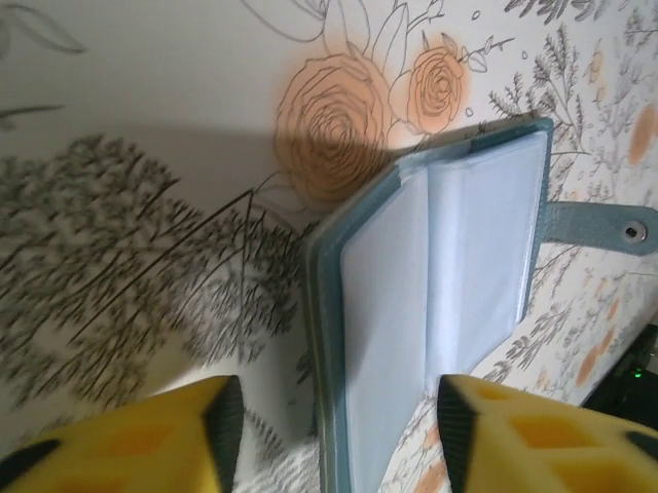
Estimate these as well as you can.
### In gripper coordinates, how is the wallet offset from the fingertips?
[a] right: 26 millimetres / up: 7 millimetres / forward: 45 millimetres
[b] left: 26 millimetres / up: 7 millimetres / forward: 45 millimetres
a

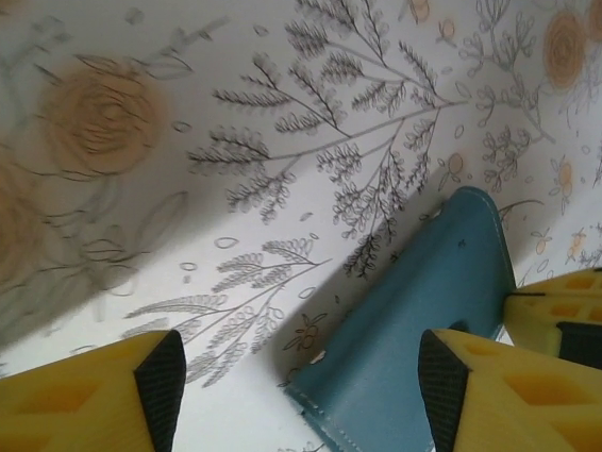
### In gripper coordinates, how is the wallet offset from the fingertips?
[a] right: 19 millimetres / down: 44 millimetres / forward: 23 millimetres
[b] right: 19 millimetres / up: 44 millimetres / forward: 23 millimetres
a

